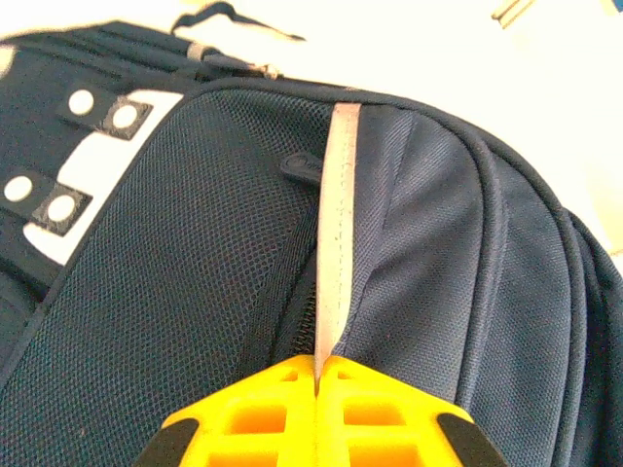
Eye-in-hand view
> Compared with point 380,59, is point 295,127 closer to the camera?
yes
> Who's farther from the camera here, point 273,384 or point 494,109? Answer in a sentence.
Of point 273,384 and point 494,109, the more remote from the camera is point 494,109.
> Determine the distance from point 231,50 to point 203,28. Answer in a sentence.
The straight-line distance between point 231,50 and point 203,28 is 3.7 cm.
